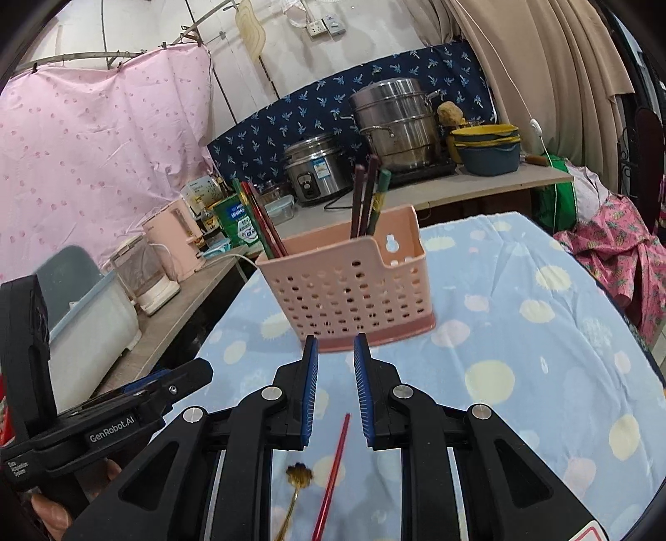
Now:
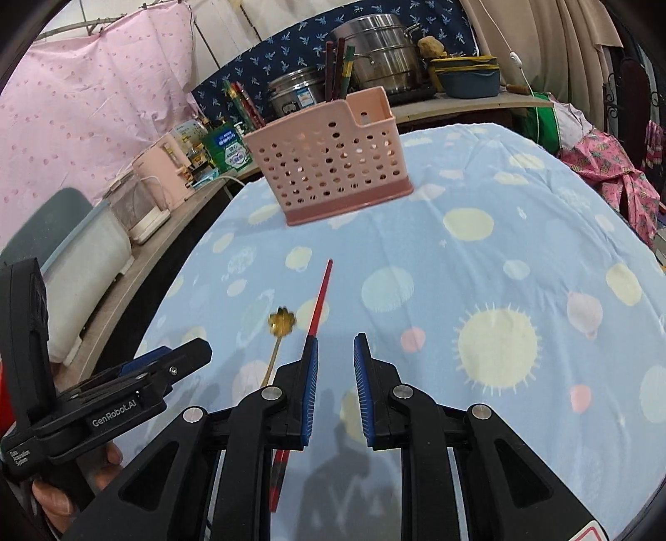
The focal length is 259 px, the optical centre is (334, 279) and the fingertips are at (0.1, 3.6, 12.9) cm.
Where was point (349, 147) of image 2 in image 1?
[373, 288]
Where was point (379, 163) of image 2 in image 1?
[404, 303]
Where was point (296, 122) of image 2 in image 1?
[316, 257]
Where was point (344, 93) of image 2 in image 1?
[372, 226]
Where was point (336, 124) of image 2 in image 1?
[360, 263]
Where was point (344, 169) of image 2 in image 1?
[366, 309]
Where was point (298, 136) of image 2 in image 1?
[317, 272]
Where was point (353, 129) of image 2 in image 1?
[379, 269]
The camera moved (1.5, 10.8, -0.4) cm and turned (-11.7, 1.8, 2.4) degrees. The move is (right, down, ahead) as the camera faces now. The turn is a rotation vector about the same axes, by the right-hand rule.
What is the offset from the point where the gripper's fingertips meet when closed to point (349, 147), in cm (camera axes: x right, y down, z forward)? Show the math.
Match in image 1: (373, 288)
Lens distortion: too large to triangulate
Depth ~ 28.0 cm
Right of the camera ~ 1.8 cm
Down from the camera ~ -15.7 cm
Offset = (right, down, depth) - fingertips = (1.8, -15.7, 28.0) - (0.1, 3.6, 12.9) = (1.7, -19.3, 15.1) cm
Would closing now pinch that exact spot? no
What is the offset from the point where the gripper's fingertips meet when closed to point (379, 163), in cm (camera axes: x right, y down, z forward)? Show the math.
Match in image 1: (404, 303)
Lens distortion: too large to triangulate
Depth ~ 29.5 cm
Right of the camera ~ 5.6 cm
Down from the camera ~ -14.5 cm
Offset = (right, down, depth) - fingertips = (5.6, -14.5, 29.5) - (0.1, 3.6, 12.9) = (5.5, -18.1, 16.6) cm
Would closing now pinch that exact spot? no
